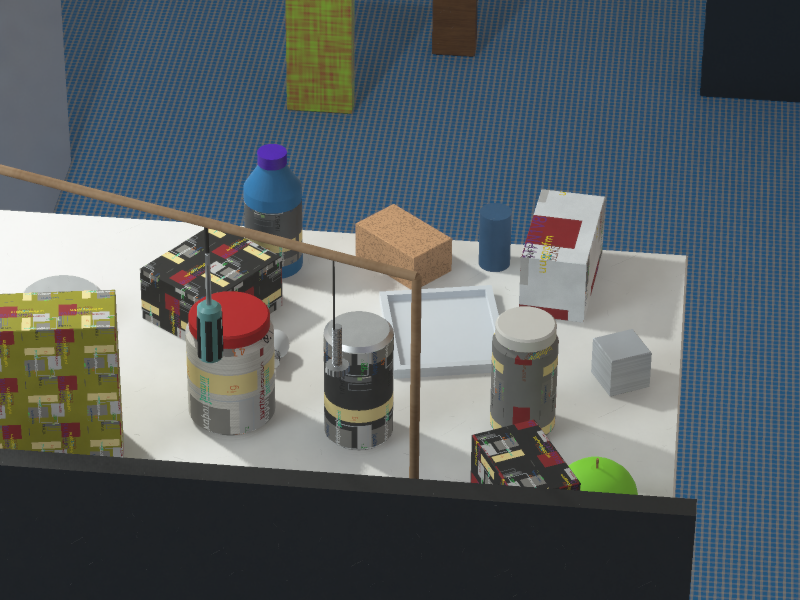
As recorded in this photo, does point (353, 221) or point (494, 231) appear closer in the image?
point (494, 231)

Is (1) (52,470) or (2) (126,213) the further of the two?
(2) (126,213)

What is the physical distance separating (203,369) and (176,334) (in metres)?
0.179

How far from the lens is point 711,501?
405.4 centimetres

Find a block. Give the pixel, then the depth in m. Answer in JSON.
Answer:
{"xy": [621, 362], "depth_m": 3.006}

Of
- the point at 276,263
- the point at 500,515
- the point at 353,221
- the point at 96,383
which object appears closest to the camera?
the point at 500,515

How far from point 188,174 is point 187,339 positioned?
177.1 cm

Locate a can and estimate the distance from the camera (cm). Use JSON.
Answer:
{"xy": [364, 386], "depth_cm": 290.6}

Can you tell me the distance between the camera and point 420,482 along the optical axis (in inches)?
91.19

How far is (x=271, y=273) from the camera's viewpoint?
3.108m

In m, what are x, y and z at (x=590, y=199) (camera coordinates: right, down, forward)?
(0.196, -0.103, 3.181)

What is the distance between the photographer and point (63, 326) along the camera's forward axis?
2.829 meters

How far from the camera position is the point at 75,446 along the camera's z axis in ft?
9.528

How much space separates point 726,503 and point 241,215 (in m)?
0.943

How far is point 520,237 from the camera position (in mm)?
4553

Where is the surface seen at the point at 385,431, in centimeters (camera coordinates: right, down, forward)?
(-1.4, 12.5, 295.2)

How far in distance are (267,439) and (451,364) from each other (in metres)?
0.208

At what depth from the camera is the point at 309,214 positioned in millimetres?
4598

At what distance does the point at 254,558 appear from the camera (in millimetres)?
2356
